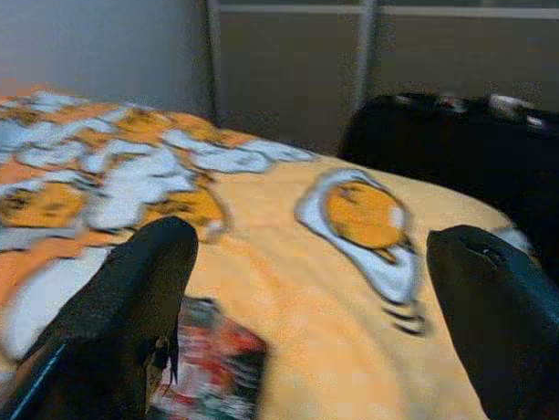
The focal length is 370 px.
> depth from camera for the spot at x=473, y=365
~8.0 cm.
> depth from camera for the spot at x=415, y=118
~88.5 cm.
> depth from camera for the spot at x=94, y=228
~42.4 cm.
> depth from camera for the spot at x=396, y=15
~101.5 cm.
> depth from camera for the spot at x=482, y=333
~7.6 cm.
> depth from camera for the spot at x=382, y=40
~106.1 cm.
